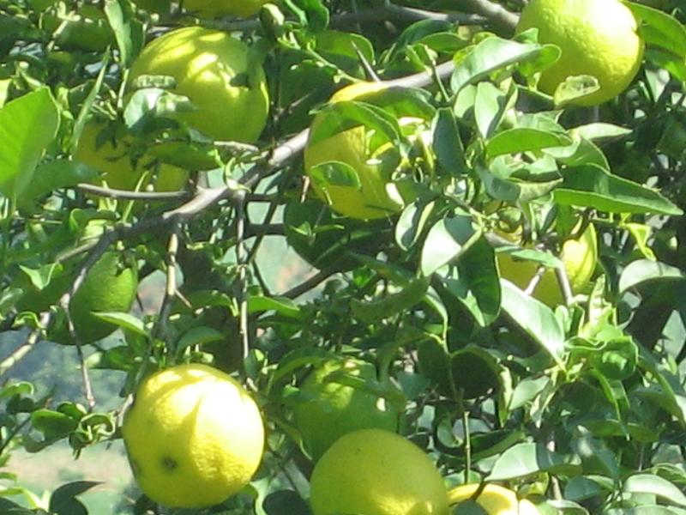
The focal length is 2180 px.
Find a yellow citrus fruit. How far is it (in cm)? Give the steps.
Position in the image: (192, 436)
Endpoints: (187, 366), (197, 506)
Apparent size = √((197 - 187)² + (506 - 366)²) = 140 px
True size ≈ 7.7 cm
Depth = focal length × true size / apparent size = 2180 × 7.7 / 140 = 119.9 cm
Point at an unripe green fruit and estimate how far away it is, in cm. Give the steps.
Position in the image: (342, 405)
Endpoints: (295, 421), (392, 388)
Apparent size = √((392 - 295)² + (421 - 388)²) = 102 px
True size ≈ 6.1 cm
Depth = focal length × true size / apparent size = 2180 × 6.1 / 102 = 130.4 cm
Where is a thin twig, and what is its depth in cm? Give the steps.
Position in the image: (242, 277)
Endpoints: (240, 196), (243, 358)
Apparent size = √((243 - 240)² + (358 - 196)²) = 162 px
True size ≈ 9.4 cm
Depth = focal length × true size / apparent size = 2180 × 9.4 / 162 = 126.5 cm
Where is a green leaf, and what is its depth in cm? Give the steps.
Position in the image: (497, 59)
Endpoints: (453, 72), (556, 46)
Apparent size = √((556 - 453)² + (72 - 46)²) = 106 px
True size ≈ 5.7 cm
Depth = focal length × true size / apparent size = 2180 × 5.7 / 106 = 117.2 cm
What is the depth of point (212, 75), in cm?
125.8
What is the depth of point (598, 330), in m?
1.24
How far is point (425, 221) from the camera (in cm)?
115.1
